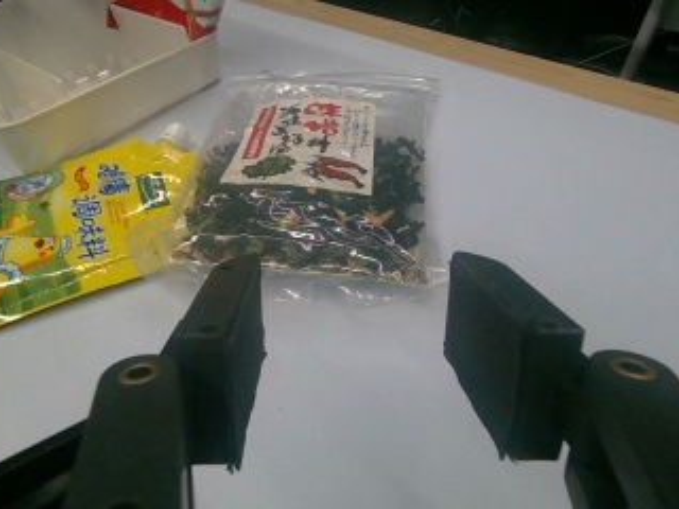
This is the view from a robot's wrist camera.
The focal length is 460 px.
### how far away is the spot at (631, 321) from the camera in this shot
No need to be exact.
0.26 m.

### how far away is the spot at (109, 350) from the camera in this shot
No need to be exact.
0.25 m.

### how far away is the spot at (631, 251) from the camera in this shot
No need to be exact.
0.29 m.

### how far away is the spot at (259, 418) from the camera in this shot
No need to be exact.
0.22 m.

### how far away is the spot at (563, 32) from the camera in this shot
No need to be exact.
1.75 m.

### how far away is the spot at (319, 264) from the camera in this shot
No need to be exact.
0.27 m.

